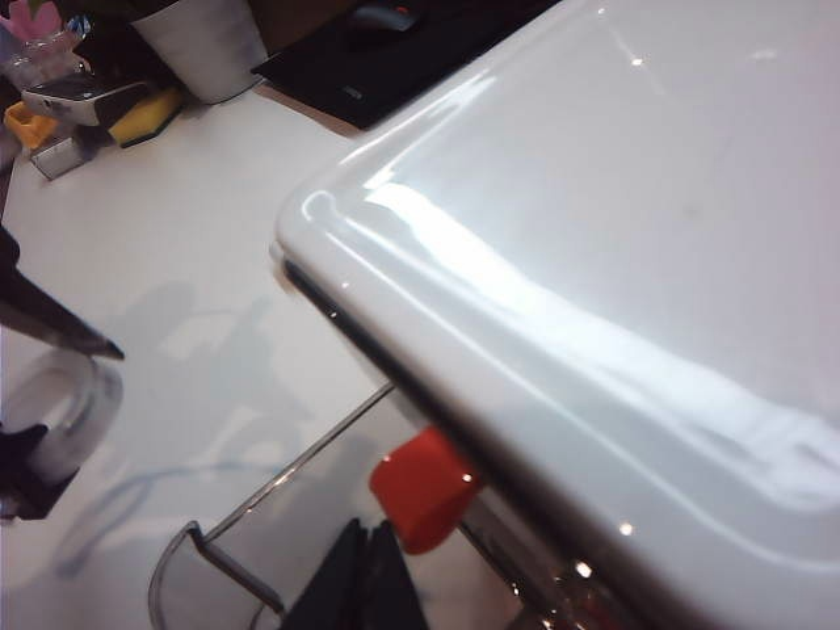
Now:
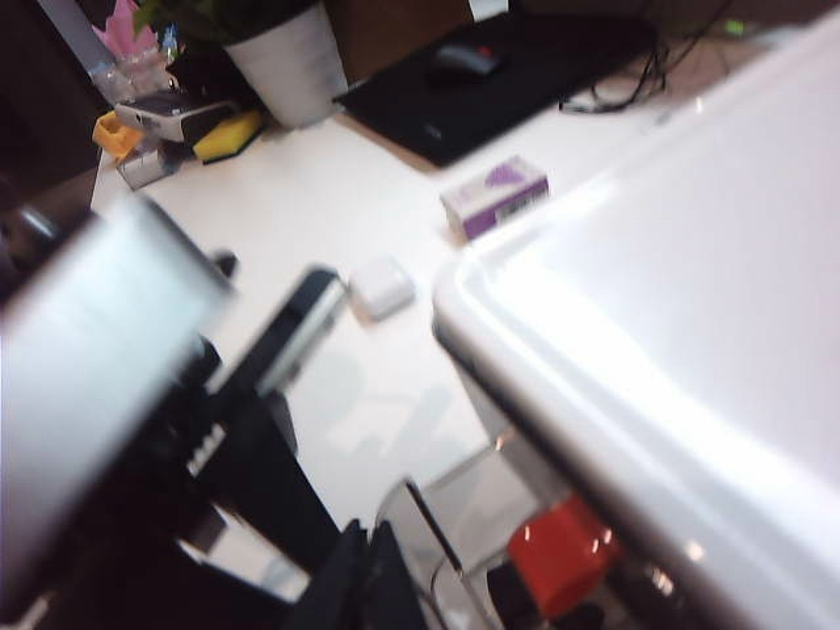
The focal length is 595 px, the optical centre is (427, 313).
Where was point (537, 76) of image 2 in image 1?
[459, 29]
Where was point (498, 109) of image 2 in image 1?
[420, 65]
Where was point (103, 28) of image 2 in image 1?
[7, 15]
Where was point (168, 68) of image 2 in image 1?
[75, 50]
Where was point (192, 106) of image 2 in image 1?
[105, 88]
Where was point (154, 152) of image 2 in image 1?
[68, 139]
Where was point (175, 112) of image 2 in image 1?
[87, 95]
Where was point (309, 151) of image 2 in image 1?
[230, 125]
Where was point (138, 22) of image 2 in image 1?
[34, 2]
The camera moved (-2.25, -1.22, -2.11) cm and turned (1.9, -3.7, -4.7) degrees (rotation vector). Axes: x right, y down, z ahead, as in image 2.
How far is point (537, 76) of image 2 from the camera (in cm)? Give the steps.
In image 1: (459, 29)
Lens distortion: small
Without the rotation = (459, 29) rotated by (-1.9, 3.7, 4.7) degrees = (519, 56)
Disparity in y = 56 - 76 = -20 px
Pixels from centre = 56 - 313 = -257 px
Depth = (focal length · move down - pixels from centre · move ahead) / disparity = (595 · (-1.22) - (-257) · (-2.11)) / (-20) = (-725.9 - 542.27) / (-20) = -1268.17 / (-20) = 63.4 cm
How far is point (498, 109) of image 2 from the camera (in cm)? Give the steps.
In image 1: (420, 65)
Lens distortion: small
Without the rotation = (420, 65) rotated by (-1.9, 3.7, 4.7) degrees = (478, 89)
Disparity in x = 478 - 498 = -20 px
Pixels from centre = 478 - 427 = 51 px
Depth = (focal length · move right - pixels from centre · move ahead) / disparity = (595 · (-2.25) - 51 · (-2.11)) / (-20) = (-1338.75 - (-107.61)) / (-20) = -1231.14 / (-20) = 61.6 cm
